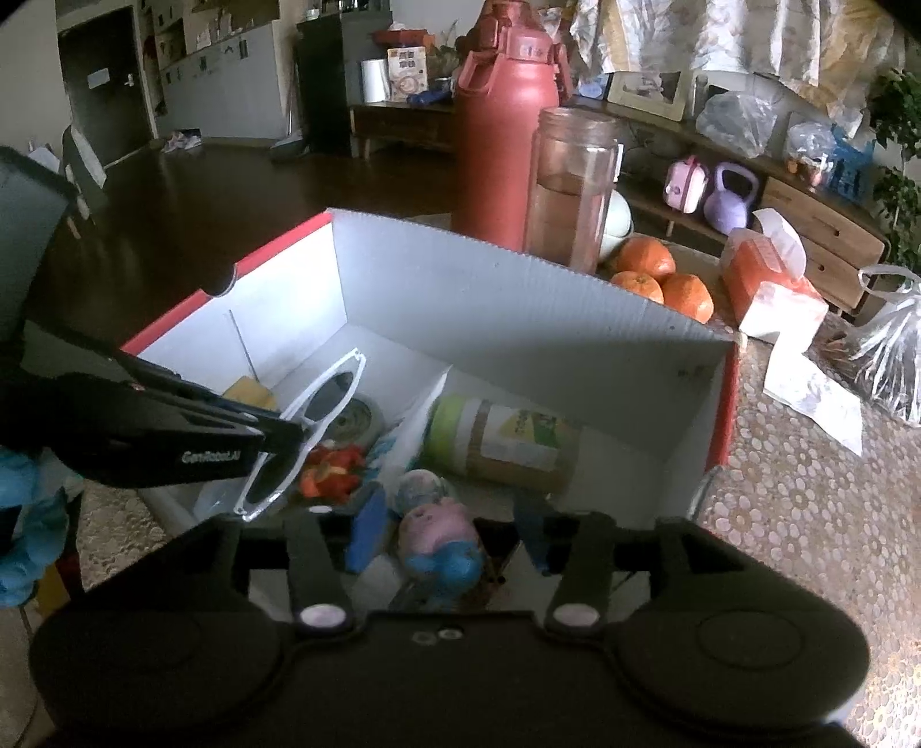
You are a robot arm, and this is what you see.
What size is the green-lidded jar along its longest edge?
about 81 mm
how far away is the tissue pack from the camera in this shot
about 320 mm
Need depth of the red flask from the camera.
about 286 mm
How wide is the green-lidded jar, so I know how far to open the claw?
about 40 mm
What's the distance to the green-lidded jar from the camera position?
about 227 mm
